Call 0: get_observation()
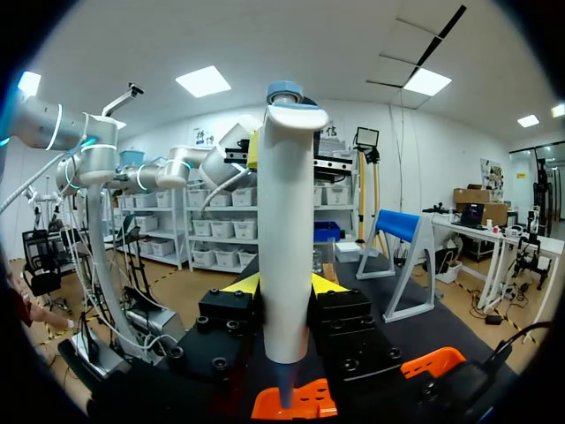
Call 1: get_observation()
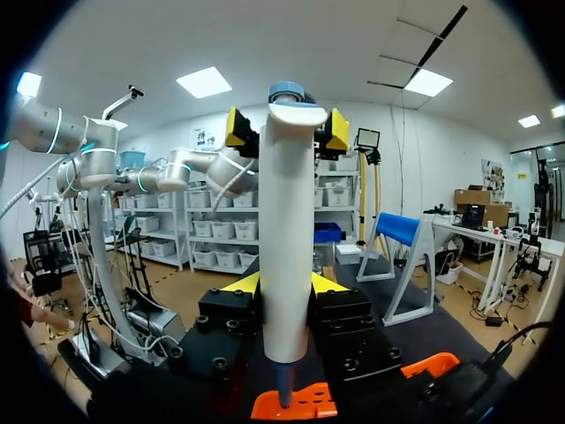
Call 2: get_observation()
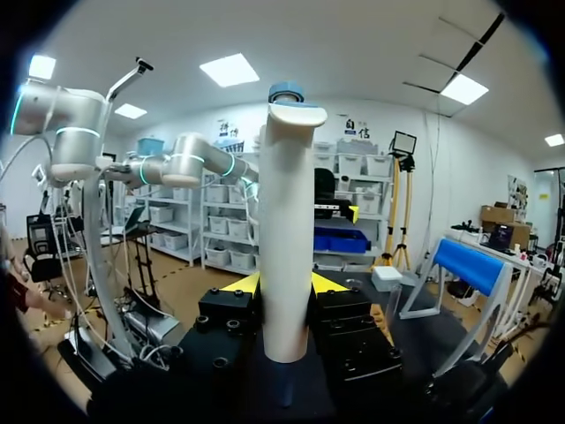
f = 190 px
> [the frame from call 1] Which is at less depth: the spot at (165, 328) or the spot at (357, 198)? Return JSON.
{"estimate": "spot at (165, 328)"}
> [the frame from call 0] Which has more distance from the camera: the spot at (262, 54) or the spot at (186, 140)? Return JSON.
{"estimate": "spot at (186, 140)"}
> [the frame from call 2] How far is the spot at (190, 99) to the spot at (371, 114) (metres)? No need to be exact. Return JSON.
{"estimate_m": 2.9}
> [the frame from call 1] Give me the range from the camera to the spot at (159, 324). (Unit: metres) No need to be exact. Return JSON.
{"estimate_m": 0.8}
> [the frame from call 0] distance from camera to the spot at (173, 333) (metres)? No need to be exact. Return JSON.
{"estimate_m": 0.8}
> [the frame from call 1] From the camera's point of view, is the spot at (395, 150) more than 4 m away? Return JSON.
{"estimate": false}
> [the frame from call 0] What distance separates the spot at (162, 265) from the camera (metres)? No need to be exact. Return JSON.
{"estimate_m": 2.5}
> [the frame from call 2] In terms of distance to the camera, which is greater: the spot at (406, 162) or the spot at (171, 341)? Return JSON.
{"estimate": "spot at (406, 162)"}
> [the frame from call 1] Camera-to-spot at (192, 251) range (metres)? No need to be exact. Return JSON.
{"estimate_m": 2.5}
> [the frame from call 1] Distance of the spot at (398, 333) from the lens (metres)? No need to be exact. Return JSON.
{"estimate_m": 0.3}
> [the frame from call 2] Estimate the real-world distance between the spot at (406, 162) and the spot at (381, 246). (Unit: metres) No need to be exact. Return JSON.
{"estimate_m": 1.1}
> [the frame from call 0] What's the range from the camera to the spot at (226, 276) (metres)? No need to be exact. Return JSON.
{"estimate_m": 2.4}
